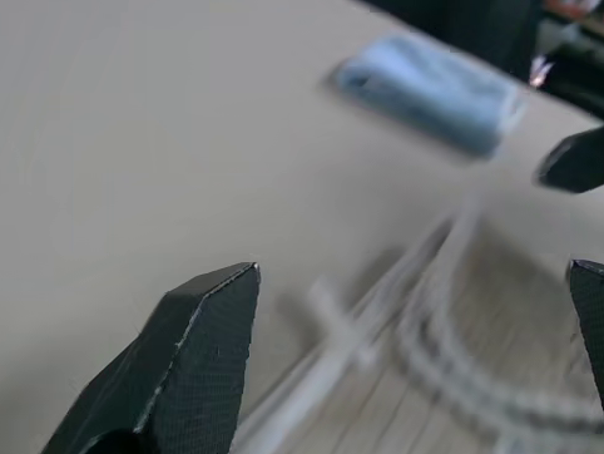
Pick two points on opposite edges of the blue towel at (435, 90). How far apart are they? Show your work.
Real span ≈ 14.9 cm
Opposite edges: (360, 54), (512, 127)
Span in the image = √((512 - 360)² + (127 - 54)²) = 169 px
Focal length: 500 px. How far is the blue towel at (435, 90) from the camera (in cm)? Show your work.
Distance = focal length · real span / span in the image = 500 · 14.9 / 169 = 44.1 cm
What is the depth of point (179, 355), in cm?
6.5
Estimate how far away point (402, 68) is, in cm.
44.6
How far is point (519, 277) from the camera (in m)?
0.294
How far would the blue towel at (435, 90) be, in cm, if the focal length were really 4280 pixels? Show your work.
Distance = focal length · real span / span in the image = 4280 · 14.9 / 169 = 377.3 cm
